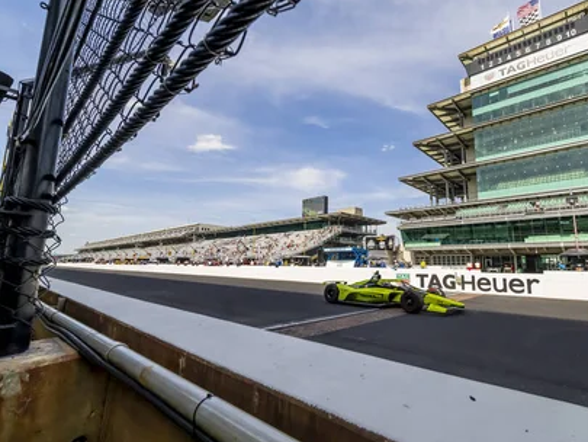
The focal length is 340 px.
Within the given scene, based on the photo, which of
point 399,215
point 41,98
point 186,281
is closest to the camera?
point 41,98

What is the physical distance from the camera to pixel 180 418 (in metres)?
1.52

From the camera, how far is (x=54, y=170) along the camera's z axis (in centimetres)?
266

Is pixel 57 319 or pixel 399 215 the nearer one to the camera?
pixel 57 319

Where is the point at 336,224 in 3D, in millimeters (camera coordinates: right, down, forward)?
(6604, 506, 49809)

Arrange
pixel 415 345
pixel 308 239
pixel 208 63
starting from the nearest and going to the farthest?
pixel 208 63 → pixel 415 345 → pixel 308 239

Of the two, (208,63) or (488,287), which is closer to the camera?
(208,63)

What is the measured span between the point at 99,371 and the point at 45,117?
70.8 inches

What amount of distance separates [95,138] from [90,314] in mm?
2218

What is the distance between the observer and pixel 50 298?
583 cm

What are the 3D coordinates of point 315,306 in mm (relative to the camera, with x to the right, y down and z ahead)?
(672, 2275, 9240)

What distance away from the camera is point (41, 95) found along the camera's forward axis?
267 cm

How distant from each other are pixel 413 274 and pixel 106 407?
12.4 m

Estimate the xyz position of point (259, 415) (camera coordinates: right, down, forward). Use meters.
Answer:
(-0.14, 0.86, 1.57)

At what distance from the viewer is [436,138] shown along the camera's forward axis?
36.2 meters

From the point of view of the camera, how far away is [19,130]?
3.96m

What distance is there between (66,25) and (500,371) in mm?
4633

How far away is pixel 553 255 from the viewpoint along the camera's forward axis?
82.7 feet

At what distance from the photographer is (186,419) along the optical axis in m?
1.47

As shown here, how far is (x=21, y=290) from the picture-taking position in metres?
2.49

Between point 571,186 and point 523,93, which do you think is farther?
point 523,93

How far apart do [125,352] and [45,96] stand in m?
1.59

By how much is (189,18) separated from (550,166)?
34390mm
